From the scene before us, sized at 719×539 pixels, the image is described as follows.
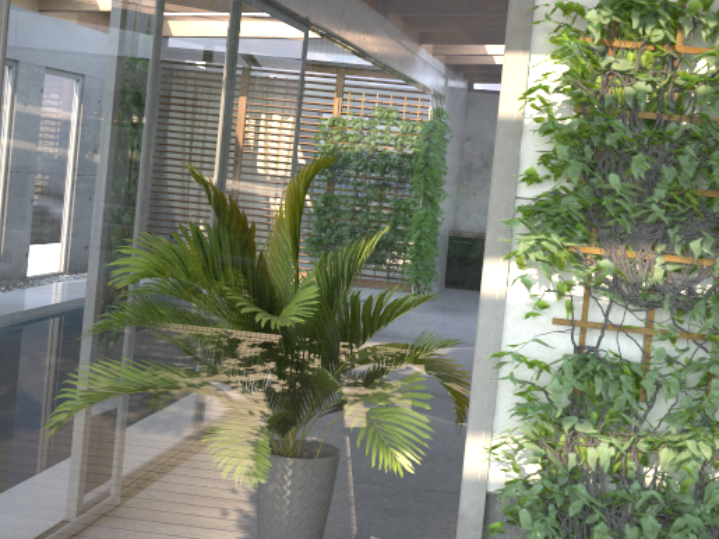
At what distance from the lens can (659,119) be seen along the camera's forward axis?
3628mm

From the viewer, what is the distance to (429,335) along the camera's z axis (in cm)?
397

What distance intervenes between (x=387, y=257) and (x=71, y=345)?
3.57 feet

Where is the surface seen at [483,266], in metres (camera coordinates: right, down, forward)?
(0.39, -0.01, 3.88)

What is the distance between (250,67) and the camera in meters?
4.02

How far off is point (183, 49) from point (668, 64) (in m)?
1.56

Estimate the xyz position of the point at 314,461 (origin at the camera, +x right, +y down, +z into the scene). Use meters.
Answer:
(-0.14, 0.62, 4.07)

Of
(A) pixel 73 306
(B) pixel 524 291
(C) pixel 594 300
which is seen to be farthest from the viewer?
(A) pixel 73 306

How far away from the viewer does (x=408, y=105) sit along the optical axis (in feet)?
12.9

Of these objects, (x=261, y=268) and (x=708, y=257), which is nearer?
(x=708, y=257)

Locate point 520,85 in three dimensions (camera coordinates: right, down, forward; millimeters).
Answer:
(501, -574, 3823)

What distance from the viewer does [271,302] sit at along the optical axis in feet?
13.3

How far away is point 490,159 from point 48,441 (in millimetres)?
1730

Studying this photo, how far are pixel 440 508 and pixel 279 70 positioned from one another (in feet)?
4.92

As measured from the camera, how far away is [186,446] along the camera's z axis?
415 cm

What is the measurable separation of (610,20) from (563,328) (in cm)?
97

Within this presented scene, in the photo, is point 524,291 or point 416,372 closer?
point 524,291

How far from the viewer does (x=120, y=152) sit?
4122 millimetres

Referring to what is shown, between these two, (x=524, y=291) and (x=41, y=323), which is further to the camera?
(x=41, y=323)

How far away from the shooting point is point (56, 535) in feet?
13.9

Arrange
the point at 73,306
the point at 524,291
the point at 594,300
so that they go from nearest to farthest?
the point at 524,291 → the point at 594,300 → the point at 73,306

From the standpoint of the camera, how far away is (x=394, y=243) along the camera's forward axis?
3975mm

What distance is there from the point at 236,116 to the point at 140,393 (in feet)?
3.14
